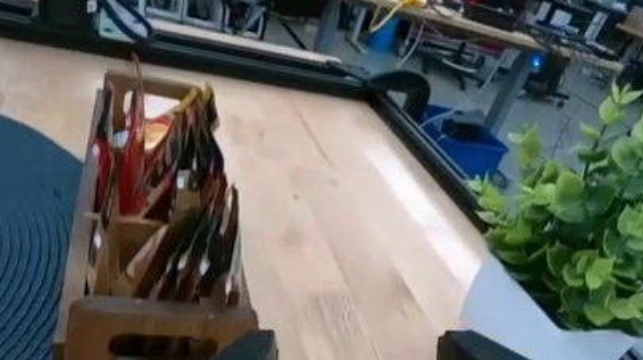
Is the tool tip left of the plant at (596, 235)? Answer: yes
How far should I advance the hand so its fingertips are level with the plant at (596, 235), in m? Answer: about 0.126m
